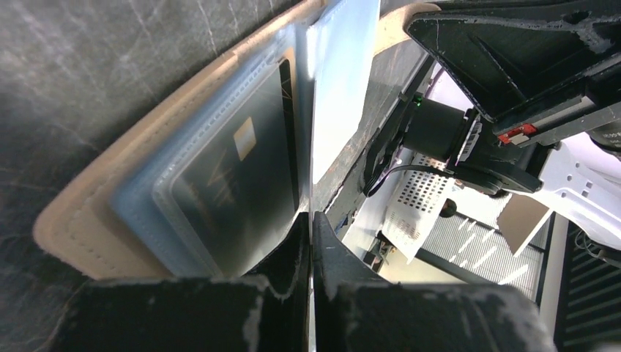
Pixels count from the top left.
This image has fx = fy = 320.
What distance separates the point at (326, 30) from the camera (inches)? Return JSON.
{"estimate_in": 4.2}
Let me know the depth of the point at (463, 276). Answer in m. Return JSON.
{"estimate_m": 4.121}
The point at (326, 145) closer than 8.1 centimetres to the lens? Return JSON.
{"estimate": false}
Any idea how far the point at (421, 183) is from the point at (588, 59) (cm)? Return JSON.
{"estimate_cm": 57.3}
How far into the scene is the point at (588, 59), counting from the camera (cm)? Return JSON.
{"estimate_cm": 15.2}
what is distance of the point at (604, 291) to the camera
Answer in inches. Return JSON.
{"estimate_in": 126.2}
